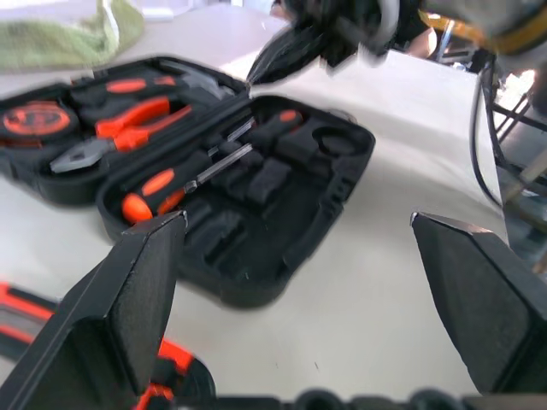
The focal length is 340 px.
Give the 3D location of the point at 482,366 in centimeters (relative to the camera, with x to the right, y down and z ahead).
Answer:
(4.4, 3.4, 7.1)

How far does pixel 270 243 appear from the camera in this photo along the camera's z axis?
0.725ft

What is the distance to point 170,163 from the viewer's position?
9.84 inches

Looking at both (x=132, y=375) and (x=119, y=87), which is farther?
(x=119, y=87)

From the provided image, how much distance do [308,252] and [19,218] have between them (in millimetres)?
175

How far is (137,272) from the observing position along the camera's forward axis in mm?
68

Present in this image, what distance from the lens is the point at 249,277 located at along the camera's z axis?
19.4cm

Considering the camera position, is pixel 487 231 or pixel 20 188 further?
pixel 20 188

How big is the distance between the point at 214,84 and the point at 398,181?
0.706 ft

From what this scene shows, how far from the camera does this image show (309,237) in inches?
8.42

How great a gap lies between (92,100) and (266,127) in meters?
0.155

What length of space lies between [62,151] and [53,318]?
8.50 inches

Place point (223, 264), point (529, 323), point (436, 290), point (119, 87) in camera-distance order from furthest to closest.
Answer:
point (119, 87)
point (223, 264)
point (436, 290)
point (529, 323)

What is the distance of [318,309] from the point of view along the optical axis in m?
0.195

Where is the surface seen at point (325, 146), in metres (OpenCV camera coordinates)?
(0.047, -0.055, 0.303)

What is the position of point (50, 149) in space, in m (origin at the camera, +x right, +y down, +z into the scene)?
(-0.156, -0.041, 0.234)

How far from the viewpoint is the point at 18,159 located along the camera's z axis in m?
0.222

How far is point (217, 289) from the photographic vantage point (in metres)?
0.186

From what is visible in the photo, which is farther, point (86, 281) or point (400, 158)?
point (400, 158)

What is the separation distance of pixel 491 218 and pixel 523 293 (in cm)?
27.2

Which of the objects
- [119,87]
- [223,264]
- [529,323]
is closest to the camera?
[529,323]

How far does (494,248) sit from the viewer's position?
2.86 inches

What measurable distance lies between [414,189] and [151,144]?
0.749 ft
